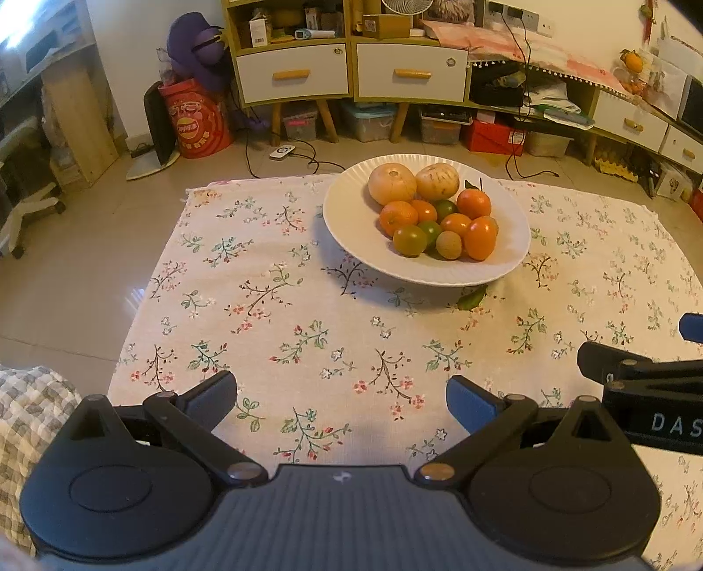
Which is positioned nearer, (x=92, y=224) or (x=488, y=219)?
(x=488, y=219)

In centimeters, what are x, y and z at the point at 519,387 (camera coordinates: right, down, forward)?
(14.7, 7.1, 23.5)

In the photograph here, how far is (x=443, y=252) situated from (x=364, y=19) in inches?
38.30

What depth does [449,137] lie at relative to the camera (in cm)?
107.4

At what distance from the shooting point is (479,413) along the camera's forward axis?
0.106 m

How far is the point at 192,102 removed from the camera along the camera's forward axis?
0.977 m

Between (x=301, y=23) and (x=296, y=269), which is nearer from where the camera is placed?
(x=296, y=269)

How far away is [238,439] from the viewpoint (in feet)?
0.735

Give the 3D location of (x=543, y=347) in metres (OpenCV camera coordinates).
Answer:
(0.181, 0.042, 0.251)

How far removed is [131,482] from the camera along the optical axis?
0.157ft

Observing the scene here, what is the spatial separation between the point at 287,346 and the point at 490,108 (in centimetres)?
112.2

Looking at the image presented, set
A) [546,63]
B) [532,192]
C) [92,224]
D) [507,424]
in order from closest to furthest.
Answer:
[507,424] < [532,192] < [546,63] < [92,224]

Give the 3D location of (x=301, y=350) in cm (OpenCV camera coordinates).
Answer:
(-3.3, 4.1, 26.9)

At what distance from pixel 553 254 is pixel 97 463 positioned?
1.335ft

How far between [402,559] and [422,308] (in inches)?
10.31

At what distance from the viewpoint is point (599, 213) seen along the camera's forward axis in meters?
0.364

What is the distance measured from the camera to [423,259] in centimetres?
30.1

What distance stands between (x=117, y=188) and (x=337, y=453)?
148.9cm

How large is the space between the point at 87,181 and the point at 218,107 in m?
0.801

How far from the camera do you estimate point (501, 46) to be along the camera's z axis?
2.426 feet

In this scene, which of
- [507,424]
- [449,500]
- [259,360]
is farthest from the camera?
[259,360]

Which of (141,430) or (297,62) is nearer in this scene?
(141,430)

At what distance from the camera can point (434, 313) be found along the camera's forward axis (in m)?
0.286
